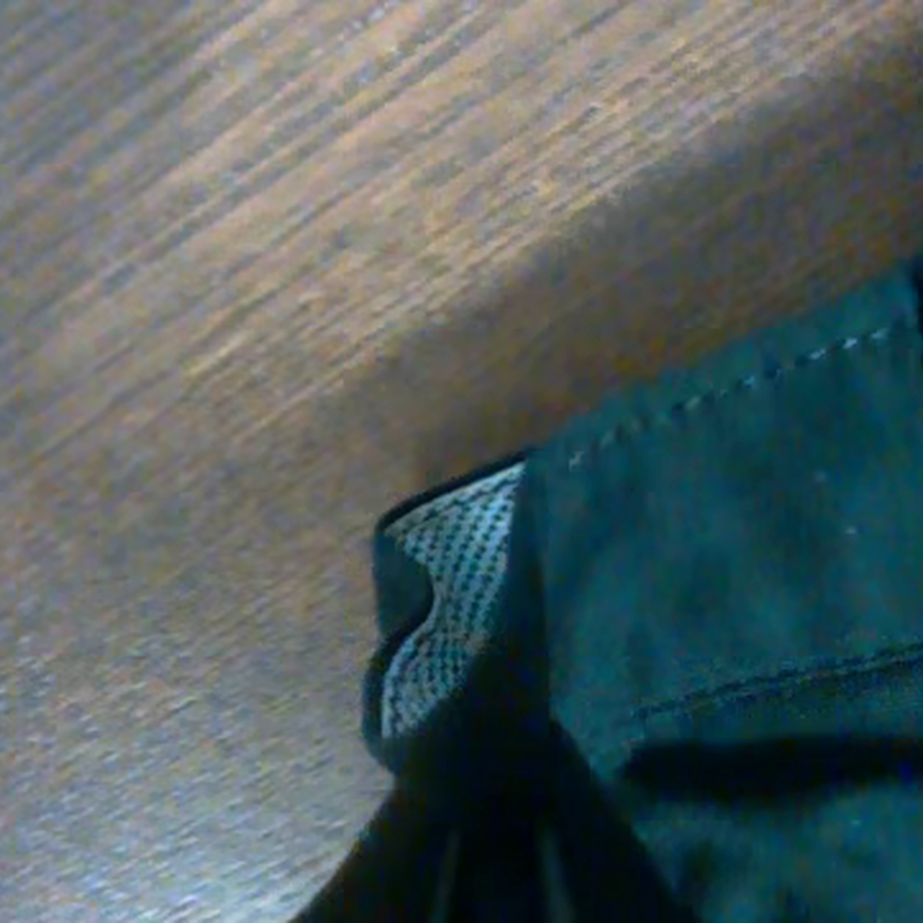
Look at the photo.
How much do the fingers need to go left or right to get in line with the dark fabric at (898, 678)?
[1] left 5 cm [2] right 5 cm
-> 2
